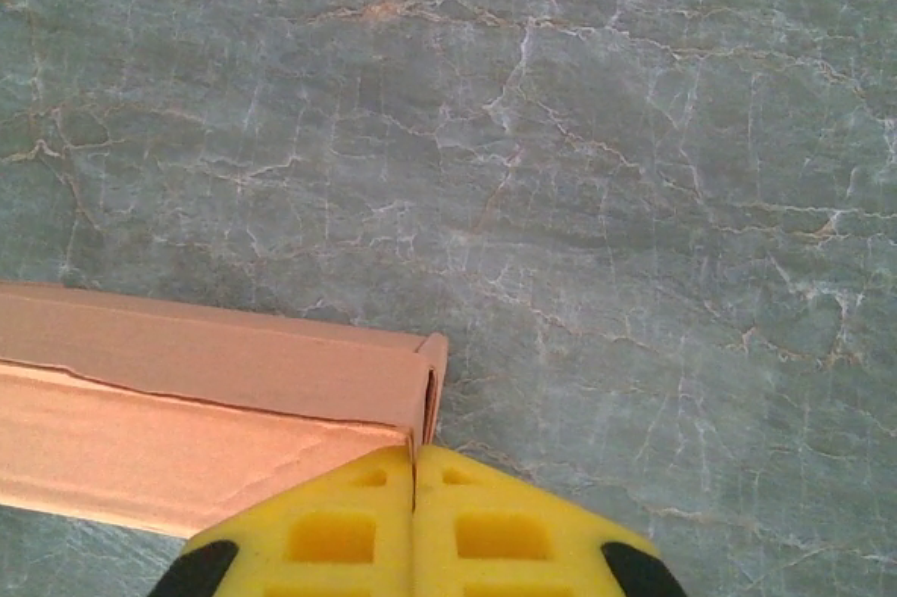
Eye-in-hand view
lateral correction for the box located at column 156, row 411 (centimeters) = left 4.8
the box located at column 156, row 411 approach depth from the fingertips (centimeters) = 1.6
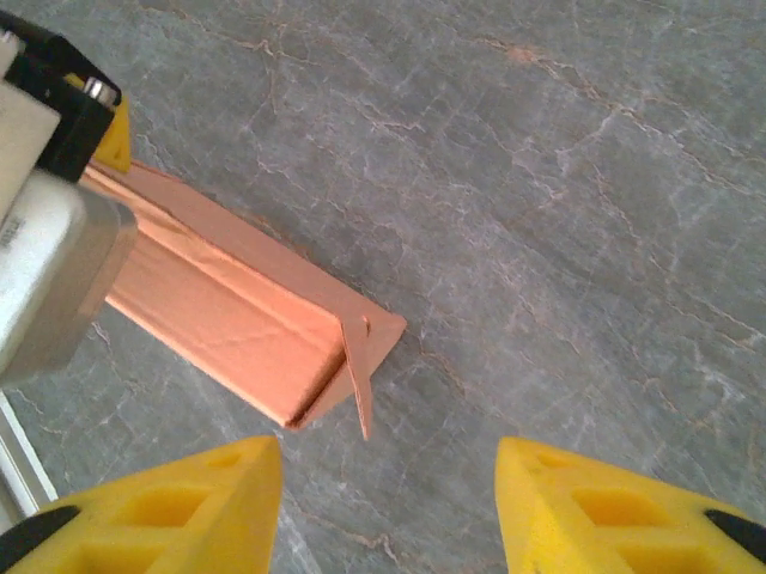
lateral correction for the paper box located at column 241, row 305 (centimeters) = left 4.6
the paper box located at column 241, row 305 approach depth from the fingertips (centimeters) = 6.0
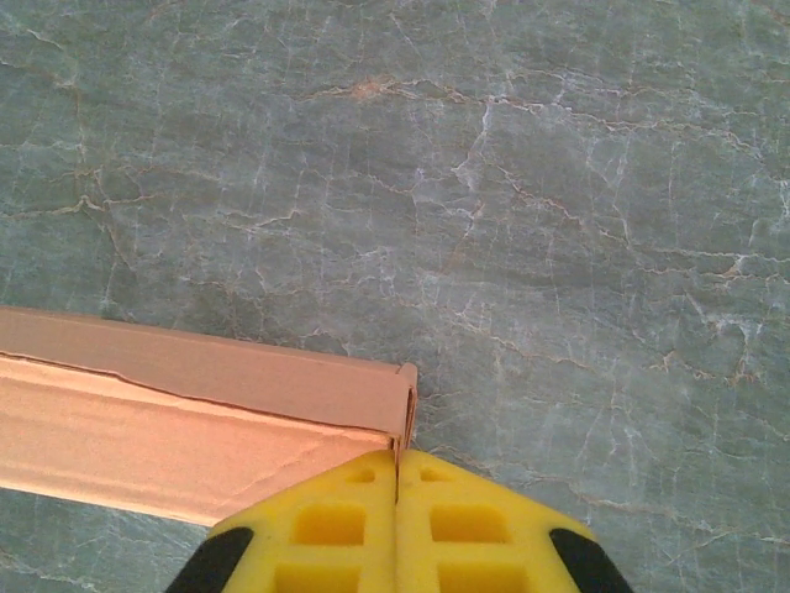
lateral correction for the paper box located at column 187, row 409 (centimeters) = left 4.8
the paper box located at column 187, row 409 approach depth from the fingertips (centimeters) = 1.6
